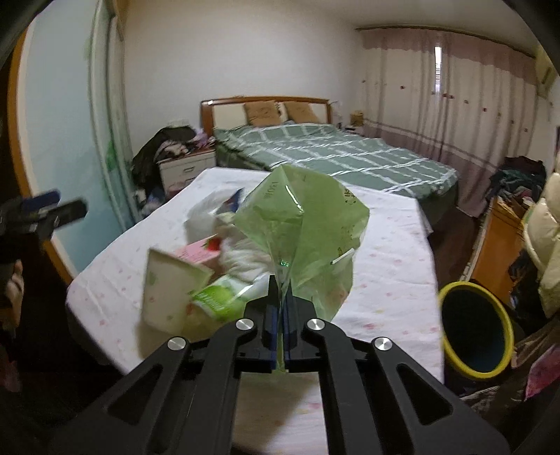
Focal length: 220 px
Seen from the camera, pixel (446,140) lies at a depth of 2.06 meters.
The segment joining pixel (446,140) and pixel (287,114) has a length of 2.25 meters.
Along the camera's viewing axis, pixel (206,294) is 0.21 meters out.
Pixel (287,114) is at a depth of 2.59 meters.
